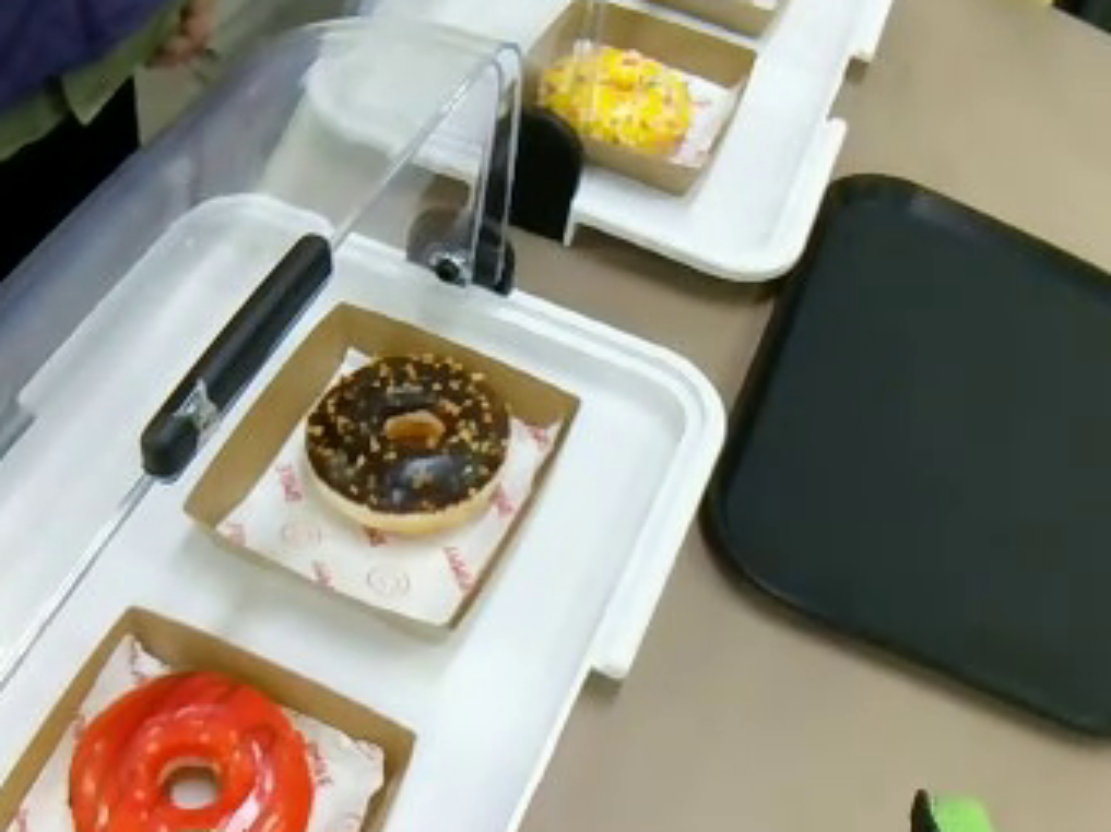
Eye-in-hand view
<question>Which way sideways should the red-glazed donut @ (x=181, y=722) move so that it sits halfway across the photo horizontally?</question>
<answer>Right.</answer>
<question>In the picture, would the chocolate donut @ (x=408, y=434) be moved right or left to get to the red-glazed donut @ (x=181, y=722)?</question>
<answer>Left.</answer>
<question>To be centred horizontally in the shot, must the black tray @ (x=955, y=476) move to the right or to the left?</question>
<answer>Left.</answer>
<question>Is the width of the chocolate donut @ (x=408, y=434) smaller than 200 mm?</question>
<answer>Yes.</answer>
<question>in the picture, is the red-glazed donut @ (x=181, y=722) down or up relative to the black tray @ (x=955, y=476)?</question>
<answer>Down.</answer>
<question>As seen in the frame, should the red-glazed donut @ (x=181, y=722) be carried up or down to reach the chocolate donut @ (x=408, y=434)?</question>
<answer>Up.</answer>
